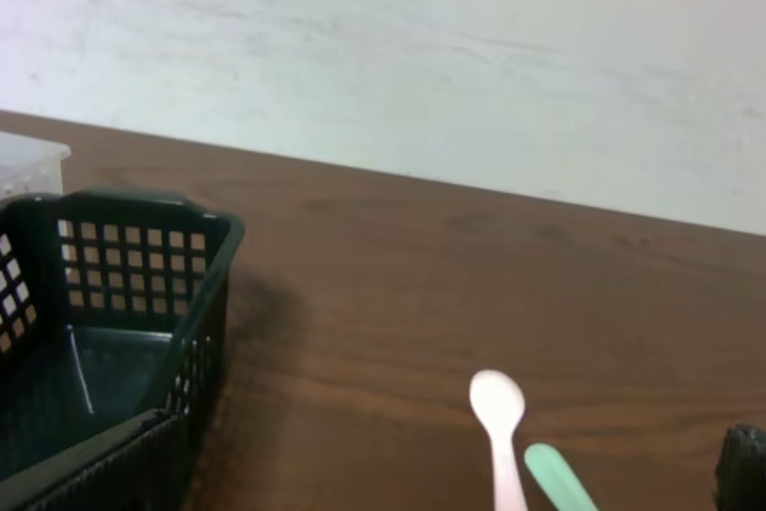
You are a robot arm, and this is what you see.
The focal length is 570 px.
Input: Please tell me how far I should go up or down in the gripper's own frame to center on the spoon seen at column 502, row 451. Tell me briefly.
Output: It's 15.8cm down.
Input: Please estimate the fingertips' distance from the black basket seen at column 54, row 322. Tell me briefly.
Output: 33.5cm from the fingertips.
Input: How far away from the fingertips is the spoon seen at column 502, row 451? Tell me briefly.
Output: 23.4cm in a straight line.
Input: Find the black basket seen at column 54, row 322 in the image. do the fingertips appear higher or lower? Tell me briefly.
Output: In the image, the fingertips appear lower than the black basket seen at column 54, row 322.
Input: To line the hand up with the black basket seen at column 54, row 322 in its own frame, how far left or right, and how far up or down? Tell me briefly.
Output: It's 23.7cm to the left and 10.3cm down.
